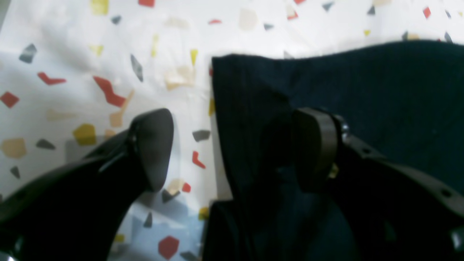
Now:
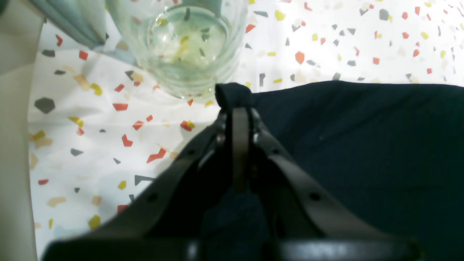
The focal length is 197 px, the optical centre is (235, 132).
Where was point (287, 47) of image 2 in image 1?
out of view
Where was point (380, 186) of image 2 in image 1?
out of view
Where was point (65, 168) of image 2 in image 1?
out of view
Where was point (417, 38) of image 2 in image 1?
out of view
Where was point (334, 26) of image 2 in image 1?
out of view
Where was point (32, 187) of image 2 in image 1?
out of view
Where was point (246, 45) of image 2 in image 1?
out of view
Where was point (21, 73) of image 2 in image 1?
out of view
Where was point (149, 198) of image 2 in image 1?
on the gripper
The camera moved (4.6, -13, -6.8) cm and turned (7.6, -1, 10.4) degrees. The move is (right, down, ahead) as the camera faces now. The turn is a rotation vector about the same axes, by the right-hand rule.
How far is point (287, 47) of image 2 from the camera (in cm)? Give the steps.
Match in image 1: out of view, so can't triangulate
Estimated depth ≈ 21.7 cm
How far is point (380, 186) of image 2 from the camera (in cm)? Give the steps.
Match in image 1: out of view, so can't triangulate
Estimated depth ≈ 19.9 cm
